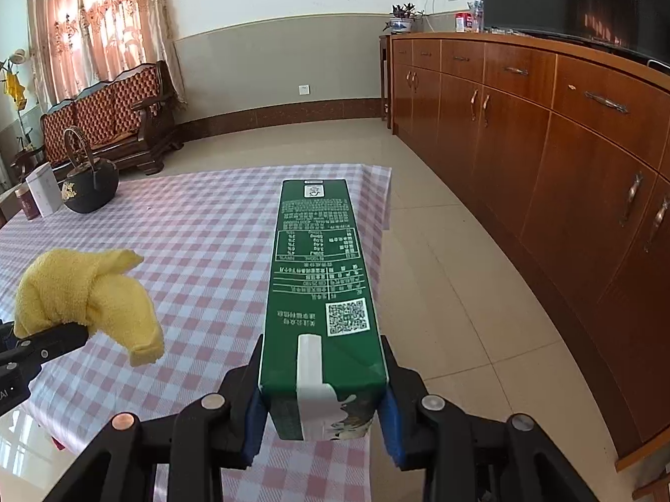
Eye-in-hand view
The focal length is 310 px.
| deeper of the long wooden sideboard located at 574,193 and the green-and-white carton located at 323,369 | the long wooden sideboard |
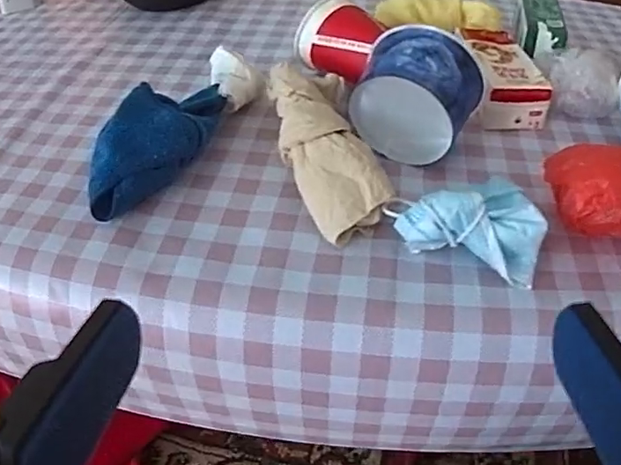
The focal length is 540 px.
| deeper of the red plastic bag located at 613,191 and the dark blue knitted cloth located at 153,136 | the dark blue knitted cloth |
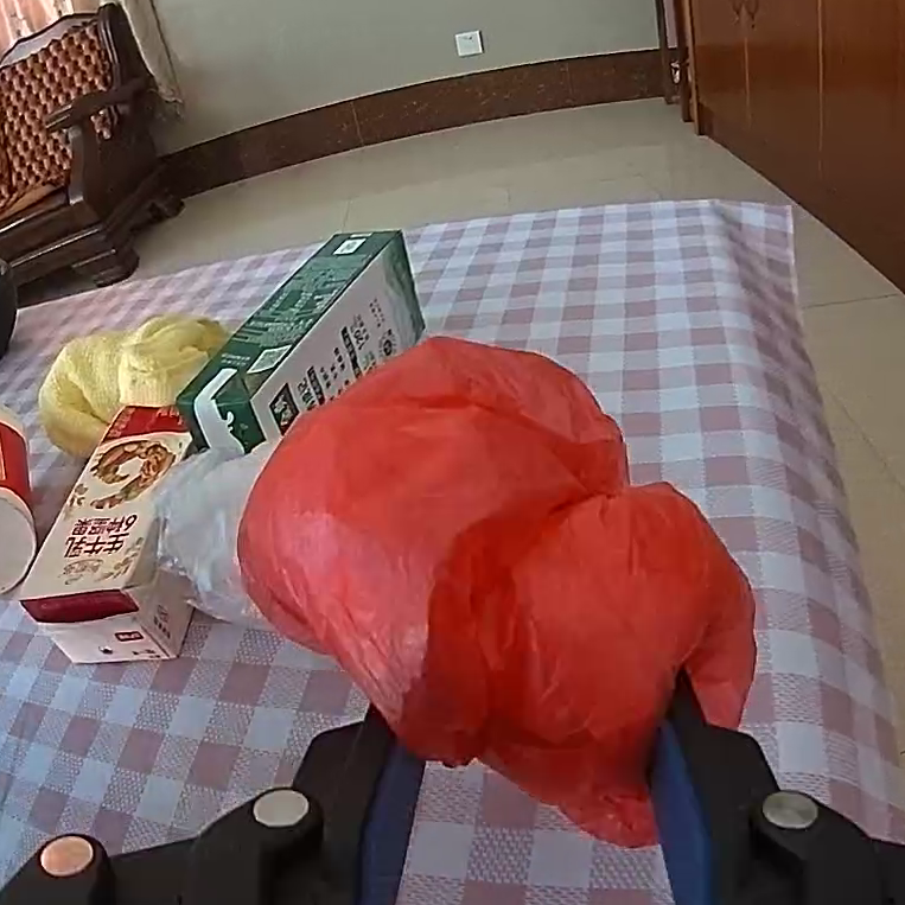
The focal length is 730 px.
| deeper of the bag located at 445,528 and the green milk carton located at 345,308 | the green milk carton |
